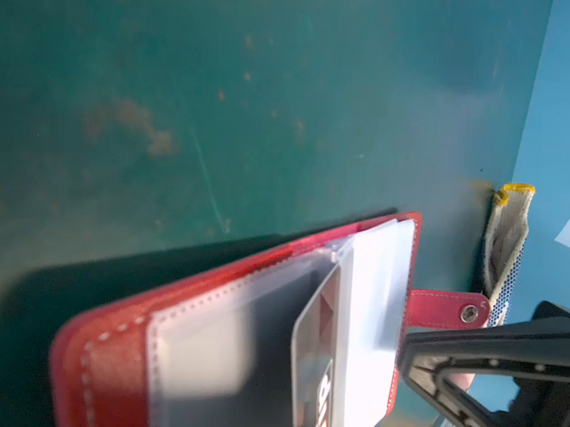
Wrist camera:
the depth at the Vip card at pixel (319, 338)? -> approximately 4.0 in
Need depth of the surface at (207, 96) from the camera. -> approximately 2.7 in
Estimate the distance between the camera and the surface at (448, 194). -> approximately 9.1 in
